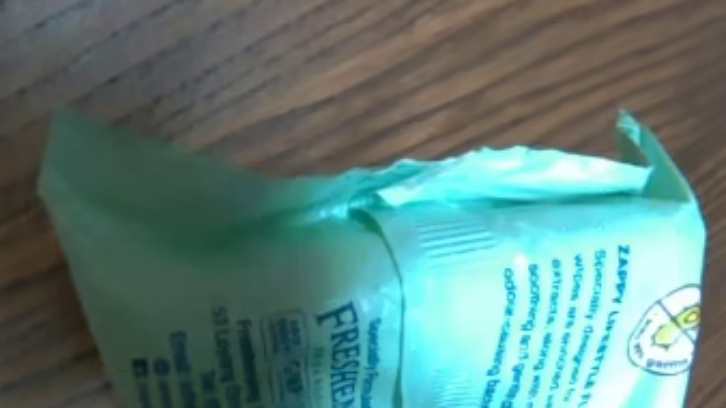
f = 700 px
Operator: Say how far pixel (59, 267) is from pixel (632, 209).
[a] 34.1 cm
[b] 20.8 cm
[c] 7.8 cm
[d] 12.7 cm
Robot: [d]
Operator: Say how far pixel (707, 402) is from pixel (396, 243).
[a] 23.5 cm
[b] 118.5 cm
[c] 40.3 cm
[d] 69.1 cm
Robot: [a]
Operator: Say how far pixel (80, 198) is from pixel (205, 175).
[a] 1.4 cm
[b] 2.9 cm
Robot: [b]
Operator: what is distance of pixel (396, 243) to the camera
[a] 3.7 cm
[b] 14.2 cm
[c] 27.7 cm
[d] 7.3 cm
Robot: [d]
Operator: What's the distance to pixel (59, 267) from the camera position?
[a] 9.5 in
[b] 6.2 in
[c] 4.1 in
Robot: [b]
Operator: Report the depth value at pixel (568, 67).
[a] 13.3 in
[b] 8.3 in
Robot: [b]
